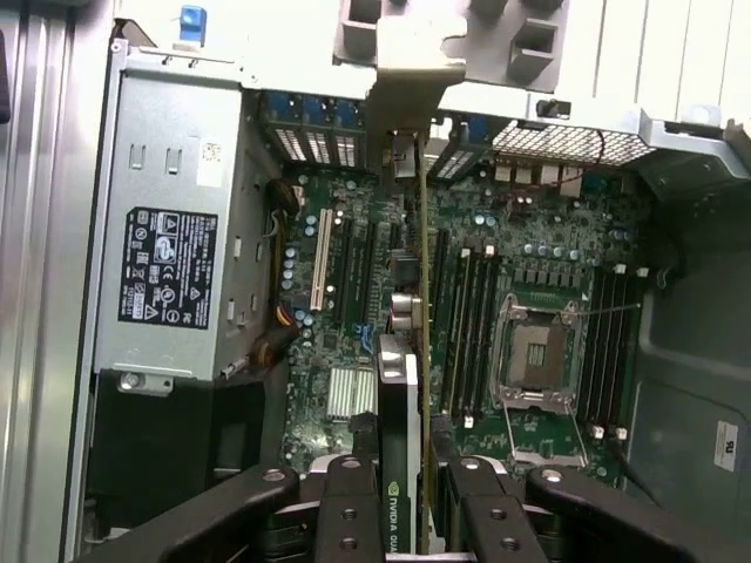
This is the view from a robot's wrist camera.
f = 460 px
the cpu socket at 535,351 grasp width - 8 centimeters
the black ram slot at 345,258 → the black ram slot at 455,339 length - 12 centimeters
